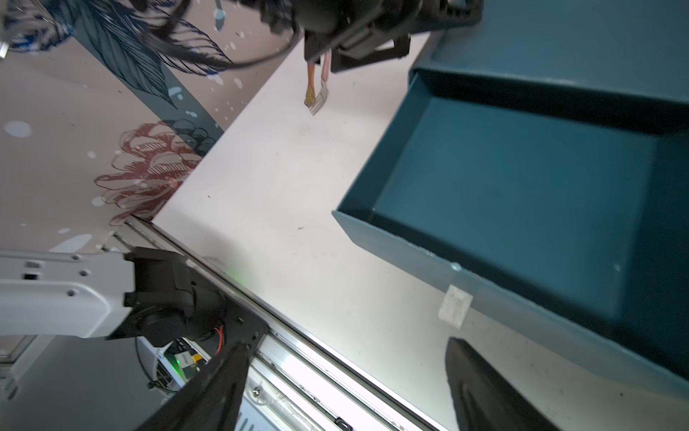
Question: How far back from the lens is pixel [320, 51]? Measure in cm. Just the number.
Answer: 18.9

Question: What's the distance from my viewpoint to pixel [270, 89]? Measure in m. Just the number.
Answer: 0.610

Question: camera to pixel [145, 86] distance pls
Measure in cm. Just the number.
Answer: 47.7

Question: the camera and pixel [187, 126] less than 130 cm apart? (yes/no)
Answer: yes

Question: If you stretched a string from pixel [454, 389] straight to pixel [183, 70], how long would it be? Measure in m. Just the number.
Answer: 0.676

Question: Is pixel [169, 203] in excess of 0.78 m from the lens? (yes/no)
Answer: no

